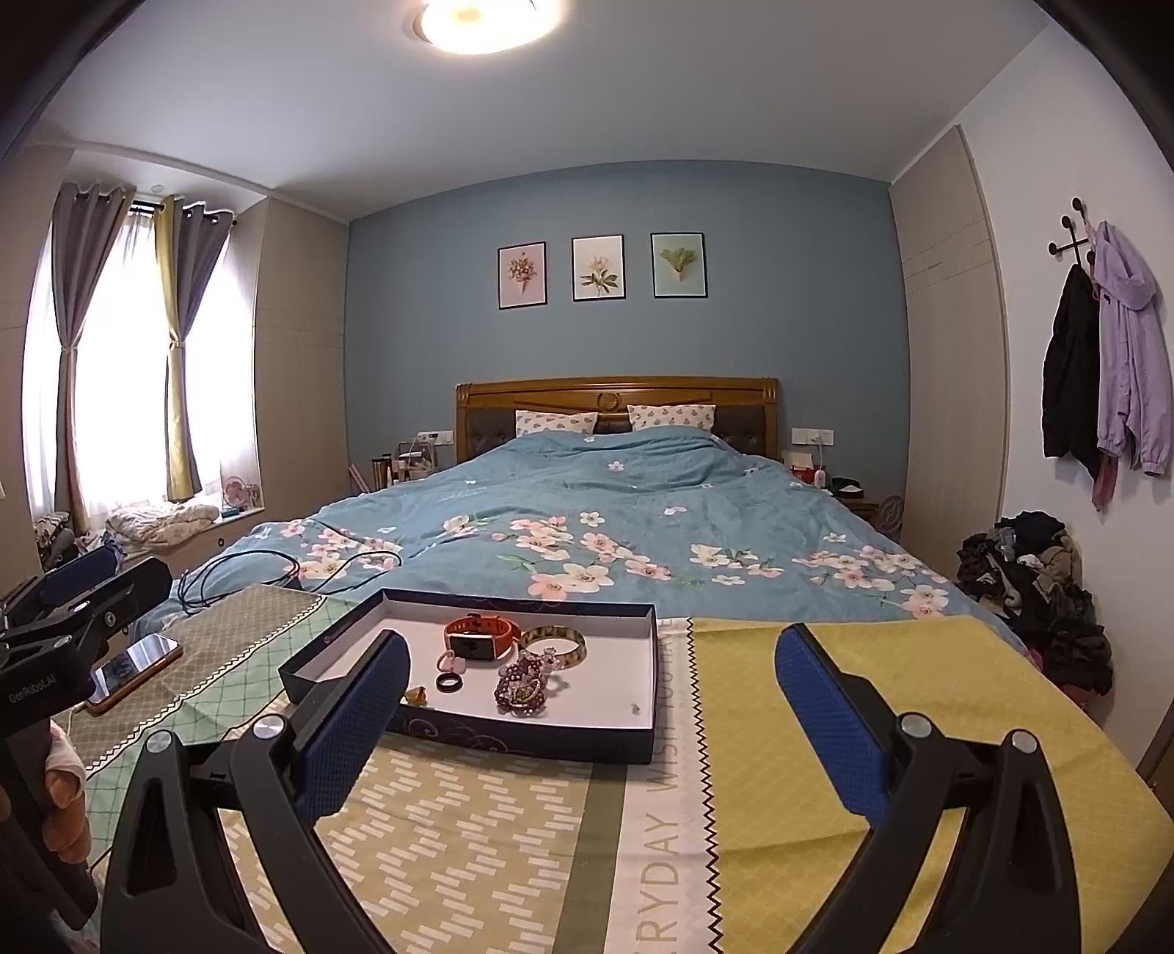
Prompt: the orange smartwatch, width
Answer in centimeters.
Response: 6.5 centimeters.

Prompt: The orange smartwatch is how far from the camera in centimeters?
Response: 37.9 centimeters.

